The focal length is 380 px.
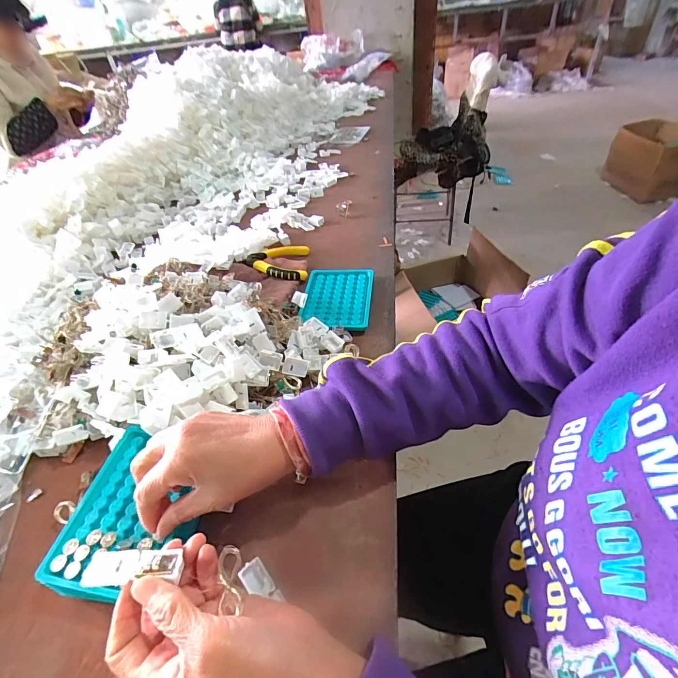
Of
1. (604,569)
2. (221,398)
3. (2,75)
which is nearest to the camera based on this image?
(604,569)

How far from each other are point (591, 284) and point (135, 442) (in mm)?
400

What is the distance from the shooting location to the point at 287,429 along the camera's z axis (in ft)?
0.940

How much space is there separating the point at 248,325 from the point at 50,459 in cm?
25.5

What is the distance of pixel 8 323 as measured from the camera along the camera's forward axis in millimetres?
572

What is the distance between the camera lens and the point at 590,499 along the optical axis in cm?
21.5

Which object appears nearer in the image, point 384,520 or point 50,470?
point 384,520

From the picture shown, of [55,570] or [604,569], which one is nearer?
[604,569]

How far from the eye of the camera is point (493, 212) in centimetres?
220.2

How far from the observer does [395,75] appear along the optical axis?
183.3 cm

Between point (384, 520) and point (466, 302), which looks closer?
point (384, 520)

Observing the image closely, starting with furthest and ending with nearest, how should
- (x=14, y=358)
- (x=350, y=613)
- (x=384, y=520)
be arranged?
(x=14, y=358) → (x=384, y=520) → (x=350, y=613)

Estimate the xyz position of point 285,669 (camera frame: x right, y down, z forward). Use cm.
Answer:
(-2.8, 17.7, 20.4)

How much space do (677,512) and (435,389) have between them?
0.157m

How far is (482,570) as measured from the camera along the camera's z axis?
505 mm

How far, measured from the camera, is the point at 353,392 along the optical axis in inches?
11.72

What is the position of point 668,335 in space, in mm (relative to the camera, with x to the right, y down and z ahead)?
(171, -2, 198)

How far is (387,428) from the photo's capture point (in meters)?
0.299

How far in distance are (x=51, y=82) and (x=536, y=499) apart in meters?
2.121

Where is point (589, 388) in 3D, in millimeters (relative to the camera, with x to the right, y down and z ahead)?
(169, 33, 256)

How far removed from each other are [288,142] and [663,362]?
1072mm

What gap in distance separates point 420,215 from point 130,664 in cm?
237.3

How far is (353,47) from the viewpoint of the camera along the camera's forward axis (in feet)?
6.270
